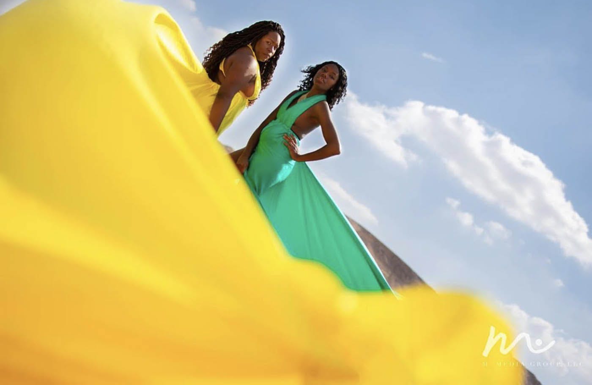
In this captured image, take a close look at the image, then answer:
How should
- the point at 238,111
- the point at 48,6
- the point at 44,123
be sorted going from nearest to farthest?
1. the point at 44,123
2. the point at 48,6
3. the point at 238,111

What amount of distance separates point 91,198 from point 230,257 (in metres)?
0.51

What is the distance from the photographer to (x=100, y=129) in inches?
79.7

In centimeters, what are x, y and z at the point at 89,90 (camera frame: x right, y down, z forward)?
(-77, -38, 209)

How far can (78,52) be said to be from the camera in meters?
2.20

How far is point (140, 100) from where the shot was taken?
211cm

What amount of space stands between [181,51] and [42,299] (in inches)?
72.7

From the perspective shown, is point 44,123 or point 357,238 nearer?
point 44,123

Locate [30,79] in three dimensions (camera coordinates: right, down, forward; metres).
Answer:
(-1.01, -0.43, 2.16)

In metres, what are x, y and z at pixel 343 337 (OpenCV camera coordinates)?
(0.17, 0.53, 2.06)

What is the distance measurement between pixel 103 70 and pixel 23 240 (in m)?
0.74

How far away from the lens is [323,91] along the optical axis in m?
4.41

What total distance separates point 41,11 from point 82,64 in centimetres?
51

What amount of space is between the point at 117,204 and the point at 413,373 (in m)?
1.30

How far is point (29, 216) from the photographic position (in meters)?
1.82

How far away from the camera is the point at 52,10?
2.43 m

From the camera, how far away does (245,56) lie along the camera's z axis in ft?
11.3

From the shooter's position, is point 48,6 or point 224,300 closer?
point 224,300

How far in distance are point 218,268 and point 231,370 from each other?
1.11ft

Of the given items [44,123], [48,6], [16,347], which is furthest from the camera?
[48,6]

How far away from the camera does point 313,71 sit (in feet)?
15.5

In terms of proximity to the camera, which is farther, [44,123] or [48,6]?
[48,6]

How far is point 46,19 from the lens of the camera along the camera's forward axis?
93.7 inches
